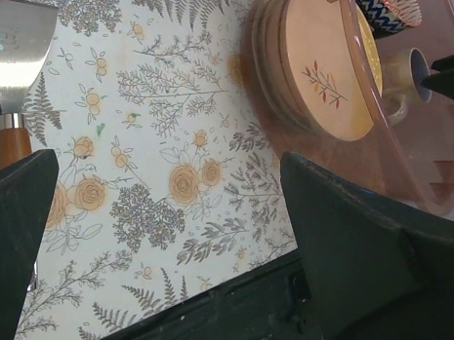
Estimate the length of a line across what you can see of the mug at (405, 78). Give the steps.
True span ≈ 8.7 cm
Opposite edges: (403, 51), (408, 109)
Span in pixels = sqrt((408 - 403)^2 + (109 - 51)^2) = 58 px
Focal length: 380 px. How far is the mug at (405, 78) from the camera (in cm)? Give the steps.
Distance = focal length * true span / span in pixels = 380 * 8.7 / 58 = 57.0 cm
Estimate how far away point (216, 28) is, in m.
0.467
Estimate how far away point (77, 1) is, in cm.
34.8
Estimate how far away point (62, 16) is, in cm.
33.5
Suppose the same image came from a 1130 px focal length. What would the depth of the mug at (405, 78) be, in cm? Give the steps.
Distance = focal length * true span / span in pixels = 1130 * 8.7 / 58 = 169.5 cm
